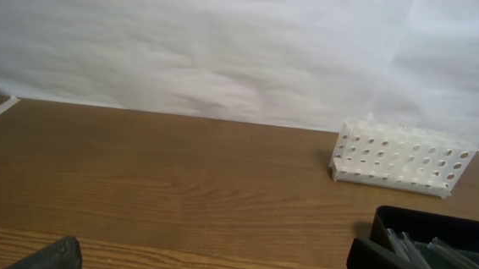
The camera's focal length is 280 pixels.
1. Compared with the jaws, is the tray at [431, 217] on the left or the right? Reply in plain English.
The tray at [431, 217] is positioned to the gripper's right.
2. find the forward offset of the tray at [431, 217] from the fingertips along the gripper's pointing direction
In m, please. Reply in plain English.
To be level with the tray at [431, 217], the gripper must still advance 0.205m.
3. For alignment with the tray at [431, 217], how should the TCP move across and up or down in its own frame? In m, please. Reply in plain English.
The in-plane displacement from the gripper axis to the tray at [431, 217] amounts to 0.252m right and 0.143m down.
